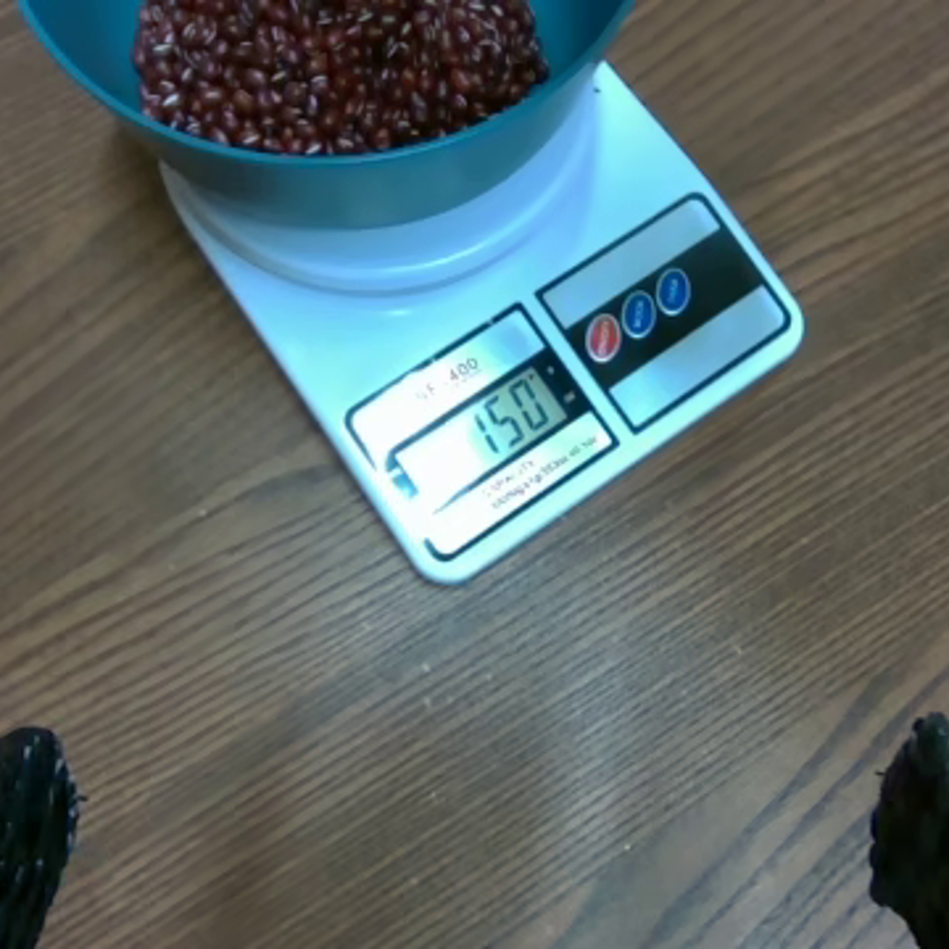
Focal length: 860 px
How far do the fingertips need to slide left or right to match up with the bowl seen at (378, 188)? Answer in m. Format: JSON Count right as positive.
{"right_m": -0.028}
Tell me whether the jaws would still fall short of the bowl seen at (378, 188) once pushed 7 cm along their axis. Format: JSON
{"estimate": true}
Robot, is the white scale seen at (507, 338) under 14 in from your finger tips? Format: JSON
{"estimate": true}
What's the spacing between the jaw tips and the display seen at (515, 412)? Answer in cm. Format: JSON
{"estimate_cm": 18.1}
